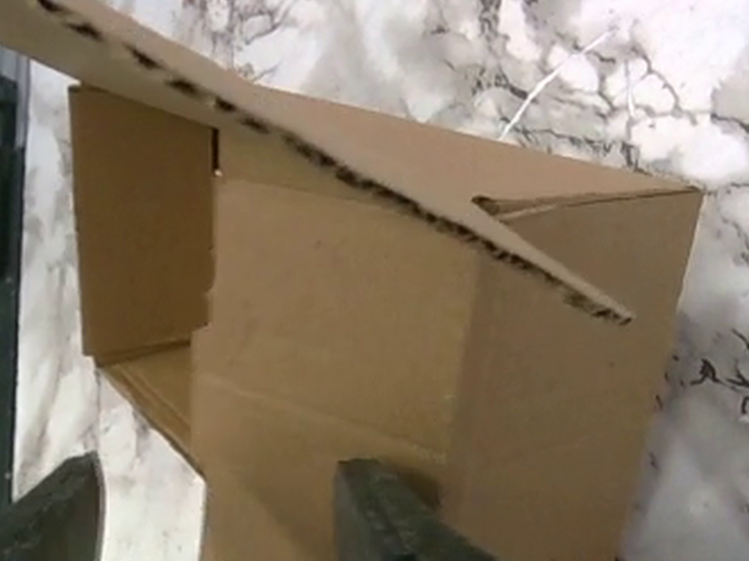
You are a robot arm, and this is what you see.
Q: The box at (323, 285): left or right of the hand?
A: It's right for the box at (323, 285).
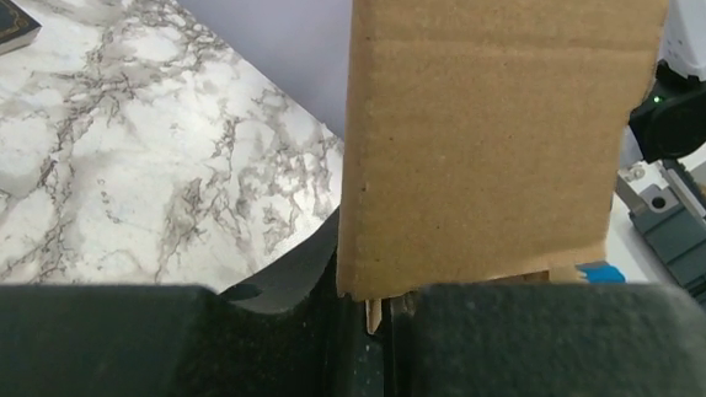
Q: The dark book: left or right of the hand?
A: It's left for the dark book.
